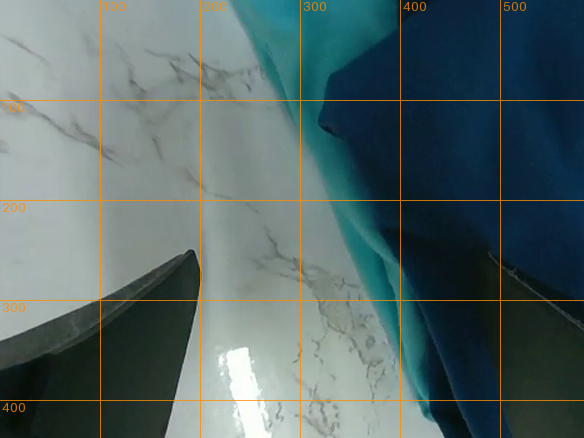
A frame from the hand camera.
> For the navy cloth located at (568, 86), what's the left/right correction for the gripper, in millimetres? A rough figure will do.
right 76 millimetres
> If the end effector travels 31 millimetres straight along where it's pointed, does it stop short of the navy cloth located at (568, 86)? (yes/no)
yes
